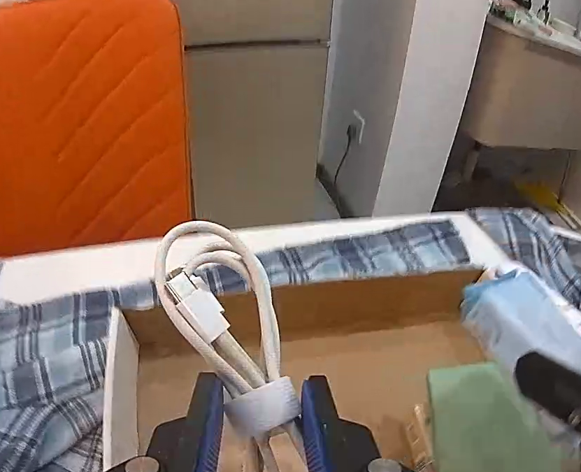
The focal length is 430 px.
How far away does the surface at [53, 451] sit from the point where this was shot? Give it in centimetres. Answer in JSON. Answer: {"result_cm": 18.9}
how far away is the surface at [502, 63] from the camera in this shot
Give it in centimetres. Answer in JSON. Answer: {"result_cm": 111.3}
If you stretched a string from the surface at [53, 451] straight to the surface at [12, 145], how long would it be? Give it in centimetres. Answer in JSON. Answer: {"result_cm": 39.3}
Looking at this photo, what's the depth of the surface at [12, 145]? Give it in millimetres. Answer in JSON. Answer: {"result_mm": 432}
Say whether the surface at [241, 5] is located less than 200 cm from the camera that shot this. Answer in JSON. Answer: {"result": true}
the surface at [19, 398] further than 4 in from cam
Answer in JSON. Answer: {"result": true}
